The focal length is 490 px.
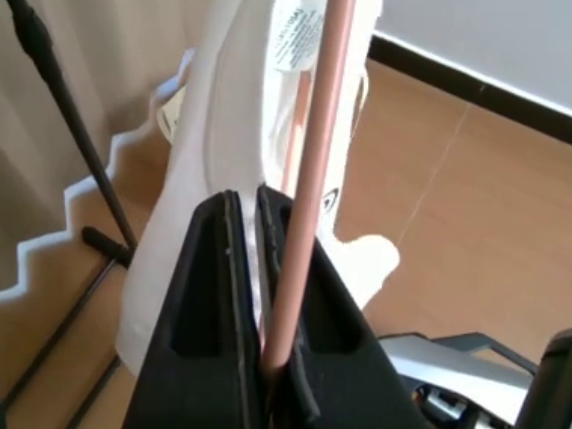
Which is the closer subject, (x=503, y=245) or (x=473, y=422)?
(x=473, y=422)

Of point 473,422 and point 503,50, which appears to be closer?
point 473,422

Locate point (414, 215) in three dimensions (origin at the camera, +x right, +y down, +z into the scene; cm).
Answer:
(33.6, 0.3, 138.8)

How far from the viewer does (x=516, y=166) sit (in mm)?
1463

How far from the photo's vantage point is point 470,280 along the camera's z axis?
1310 mm

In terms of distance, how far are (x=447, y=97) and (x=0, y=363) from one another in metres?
1.46

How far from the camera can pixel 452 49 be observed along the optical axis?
146.7 centimetres

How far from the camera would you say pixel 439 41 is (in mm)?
1465

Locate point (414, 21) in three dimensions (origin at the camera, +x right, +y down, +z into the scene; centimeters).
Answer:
(35.1, -54.1, 146.1)

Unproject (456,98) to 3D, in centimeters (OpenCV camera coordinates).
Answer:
(49.8, -34.4, 156.7)

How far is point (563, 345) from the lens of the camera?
406 millimetres

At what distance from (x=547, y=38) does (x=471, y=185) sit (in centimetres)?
39.0

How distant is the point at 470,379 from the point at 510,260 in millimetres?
506

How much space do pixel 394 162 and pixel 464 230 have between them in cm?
26.3

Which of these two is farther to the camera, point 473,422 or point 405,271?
point 405,271

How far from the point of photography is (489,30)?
1370mm

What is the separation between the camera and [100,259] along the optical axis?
126.5 cm

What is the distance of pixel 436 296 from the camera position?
1.29 meters

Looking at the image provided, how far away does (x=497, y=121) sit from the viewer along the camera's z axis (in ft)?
5.03

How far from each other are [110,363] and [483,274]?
37.62 inches

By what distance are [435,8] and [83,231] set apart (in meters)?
1.13
